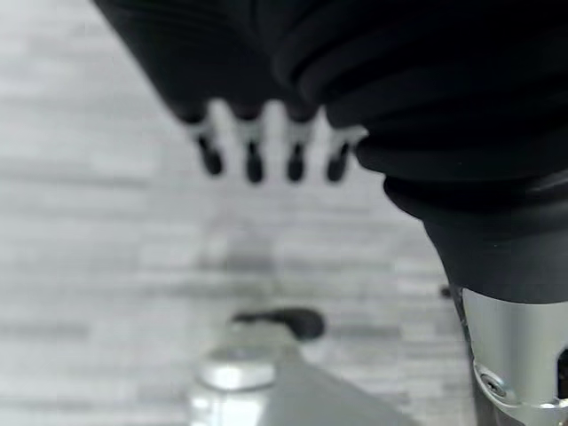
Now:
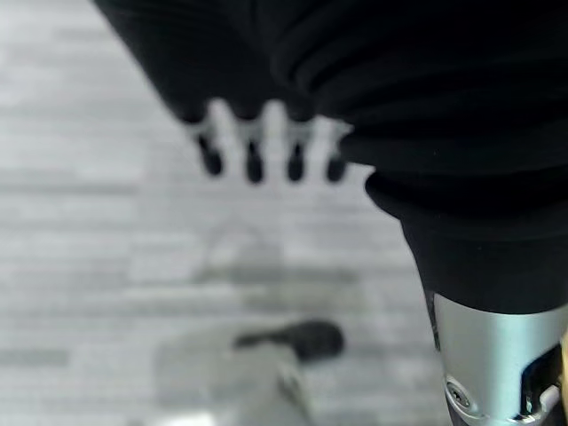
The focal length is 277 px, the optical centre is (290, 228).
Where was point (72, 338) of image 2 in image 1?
[89, 314]
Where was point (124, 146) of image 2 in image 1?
[134, 144]
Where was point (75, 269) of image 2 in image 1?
[91, 254]
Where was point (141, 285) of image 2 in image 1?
[150, 270]
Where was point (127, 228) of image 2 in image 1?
[137, 219]
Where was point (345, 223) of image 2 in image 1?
[331, 221]
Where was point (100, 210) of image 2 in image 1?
[113, 202]
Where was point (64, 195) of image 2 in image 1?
[79, 187]
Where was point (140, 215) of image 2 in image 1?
[149, 208]
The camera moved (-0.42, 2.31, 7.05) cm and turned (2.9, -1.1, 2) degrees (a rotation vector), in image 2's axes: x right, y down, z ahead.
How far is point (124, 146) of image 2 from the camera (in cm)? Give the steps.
Match in image 1: (134, 144)
Lens distortion: small
Corrected for the turn = (134, 144) rotated by (-2.9, 1.1, -2) degrees = (140, 165)
Disparity in y = 165 − 146 = 19 px
Pixels from centre = 165 − 228 = -63 px
Depth = (focal length × move down − pixels from centre × move ahead) / disparity = (277 × 2.31 − (-63) × 7.05) / 19 = (639.87 − (-444.15)) / 19 = 1084.02 / 19 = 57.1 cm
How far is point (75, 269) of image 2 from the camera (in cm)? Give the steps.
Match in image 1: (91, 254)
Lens distortion: small
Corrected for the turn = (91, 254) rotated by (-2.9, 1.1, -2) degrees = (99, 275)
Disparity in x = 99 − 75 = 24 px
Pixels from centre = 99 − 290 = -191 px
Depth = (focal length × move right − pixels from centre × move ahead) / disparity = (277 × (-0.42) − (-191) × 7.05) / 24 = (-116.34 − (-1346.55)) / 24 = 1230.21 / 24 = 51.3 cm
